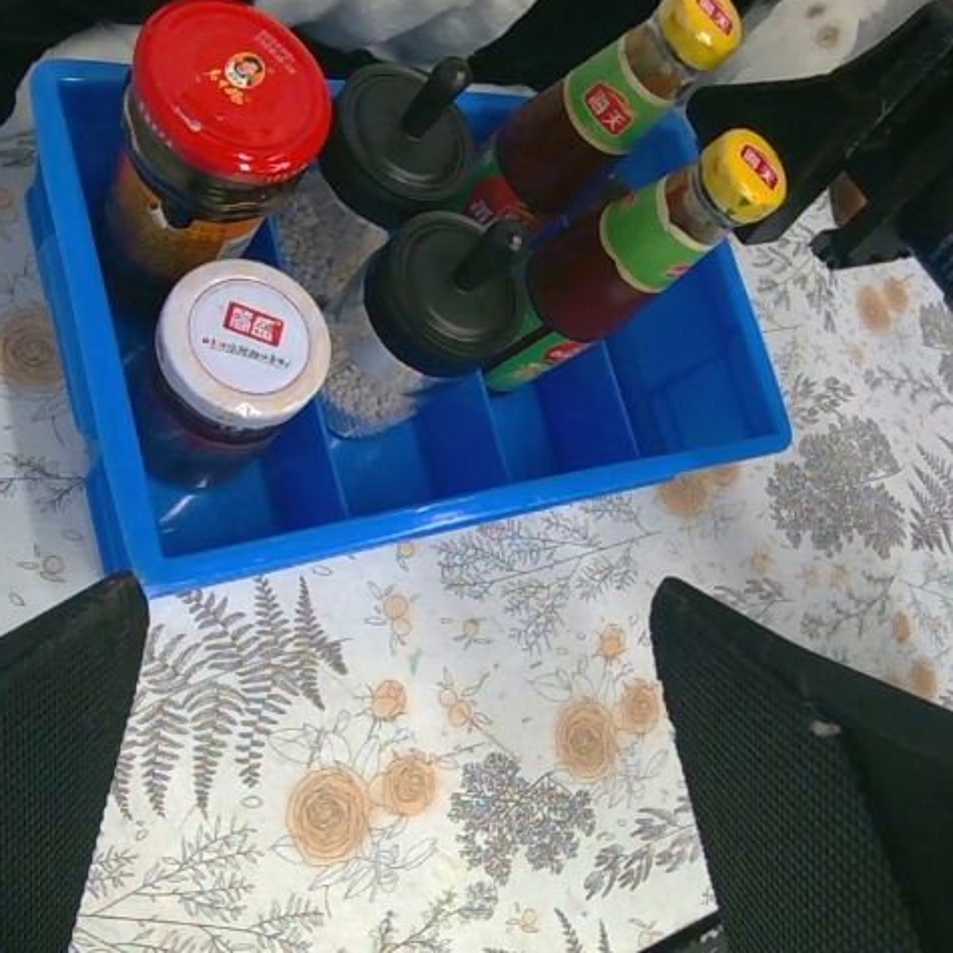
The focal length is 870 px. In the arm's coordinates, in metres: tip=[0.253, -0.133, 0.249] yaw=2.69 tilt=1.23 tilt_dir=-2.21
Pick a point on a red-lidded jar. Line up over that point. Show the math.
Red-lidded jar: at (229, 105)
Going straight down, the gripper lands at: (135, 683)
Gap right in the image ~ -0.015 m (as if seen from straight overhead; perspective puts the point's pixel right of the landing spot)
Gap up in the image ~ 0.171 m
Image right, in the arm's axes = (cos(yaw), sin(yaw)) = (cos(2.69), sin(2.69)) = (-0.900, 0.436)
Image up, in the arm's axes = (-sin(yaw), cos(yaw)) = (-0.436, -0.900)
Move = gap right * image right + gap up * image up = -0.015 * (-0.900, 0.436) + 0.171 * (-0.436, -0.900) = (-0.061, -0.160) m
Target = tip + move = (0.253, -0.133) + (-0.061, -0.160) = (0.192, -0.293) m
Distance to move = sqrt((-0.061)**2 + (-0.160)**2) = 0.171 m
Lined up before the move (within 0.02 m)? 0.171 >= 0.02, so no
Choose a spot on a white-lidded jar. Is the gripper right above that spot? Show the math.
White-lidded jar: at (229, 380)
Going straight down, the gripper lands at: (135, 683)
Gap right in the image ~ 0.004 m
Gap up in the image ~ 0.095 m
Image right, in the arm's axes = (cos(yaw), sin(yaw)) = (cos(2.69), sin(2.69)) = (-0.900, 0.436)
Image up, in the arm's axes = (-sin(yaw), cos(yaw)) = (-0.436, -0.900)
Move = gap right * image right + gap up * image up = 0.004 * (-0.900, 0.436) + 0.095 * (-0.436, -0.900) = (-0.045, -0.084) m
Target = tip + move = (0.253, -0.133) + (-0.045, -0.084) = (0.208, -0.217) m
Distance to move = sqrt((-0.045)**2 + (-0.084)**2) = 0.095 m
Lined up (within 0.02 m)? 0.095 >= 0.02, so no
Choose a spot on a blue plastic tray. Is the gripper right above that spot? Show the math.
Blue plastic tray: at (655, 410)
Going straight down, the gripper lands at: (135, 683)
Gap right in the image ~ 0.287 m
Gap up in the image ~ 0.172 m
Image right, in the arm's axes = (cos(yaw), sin(yaw)) = (cos(2.69), sin(2.69)) = (-0.900, 0.436)
Image up, in the arm's axes = (-sin(yaw), cos(yaw)) = (-0.436, -0.900)
Move = gap right * image right + gap up * image up = 0.287 * (-0.900, 0.436) + 0.172 * (-0.436, -0.900) = (-0.333, -0.030) m
Target = tip + move = (0.253, -0.133) + (-0.333, -0.030) = (-0.080, -0.163) m
Distance to move = sqrt((-0.333)**2 + (-0.030)**2) = 0.334 m
Lined up (within 0.02 m)? 0.334 >= 0.02, so no
